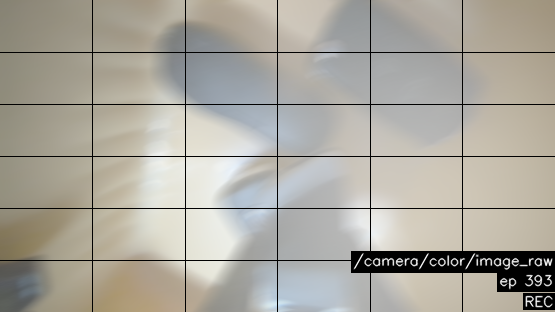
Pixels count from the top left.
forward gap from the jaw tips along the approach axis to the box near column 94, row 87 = 1.0 centimetres
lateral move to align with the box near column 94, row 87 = 7.4 centimetres to the left
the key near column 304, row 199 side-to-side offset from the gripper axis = 0.3 centimetres to the right
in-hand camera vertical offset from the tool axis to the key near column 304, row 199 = 3.2 centimetres up
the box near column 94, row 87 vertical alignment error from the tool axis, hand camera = 6.6 centimetres up
